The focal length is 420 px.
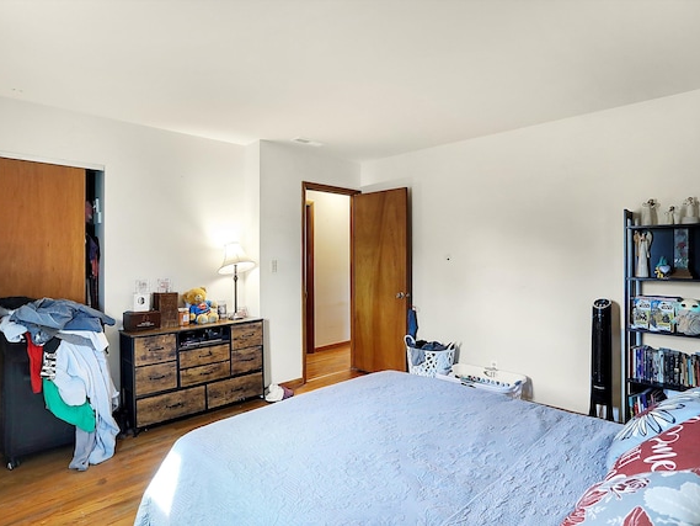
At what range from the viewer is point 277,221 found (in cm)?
415

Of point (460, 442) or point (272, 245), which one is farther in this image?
point (272, 245)

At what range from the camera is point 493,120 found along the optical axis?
3489 millimetres

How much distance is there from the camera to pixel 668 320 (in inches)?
113

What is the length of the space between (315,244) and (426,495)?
16.0 feet

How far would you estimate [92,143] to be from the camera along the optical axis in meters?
3.21

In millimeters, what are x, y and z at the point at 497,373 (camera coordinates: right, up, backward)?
(1335, -1005, -3853)

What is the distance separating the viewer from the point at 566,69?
256 centimetres

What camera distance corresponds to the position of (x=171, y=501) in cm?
143

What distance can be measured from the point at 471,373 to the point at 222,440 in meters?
2.94

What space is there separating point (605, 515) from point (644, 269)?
2.60 m

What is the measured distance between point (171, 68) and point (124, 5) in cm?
62

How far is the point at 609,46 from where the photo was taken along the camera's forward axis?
89.7 inches

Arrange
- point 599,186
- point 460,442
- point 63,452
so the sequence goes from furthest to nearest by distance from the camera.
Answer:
point 599,186, point 63,452, point 460,442

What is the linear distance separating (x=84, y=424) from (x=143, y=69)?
2204mm

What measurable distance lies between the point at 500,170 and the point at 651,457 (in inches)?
126

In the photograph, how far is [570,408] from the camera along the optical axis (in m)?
3.46

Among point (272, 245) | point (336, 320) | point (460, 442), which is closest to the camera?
point (460, 442)

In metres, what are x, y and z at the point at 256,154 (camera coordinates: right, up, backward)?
(-0.91, 1.05, -4.03)

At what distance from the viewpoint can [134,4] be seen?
5.95 ft

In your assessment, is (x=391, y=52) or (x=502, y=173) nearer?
(x=391, y=52)

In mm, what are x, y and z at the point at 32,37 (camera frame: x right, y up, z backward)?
(-1594, 1129, -2062)

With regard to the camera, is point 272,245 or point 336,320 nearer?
point 272,245
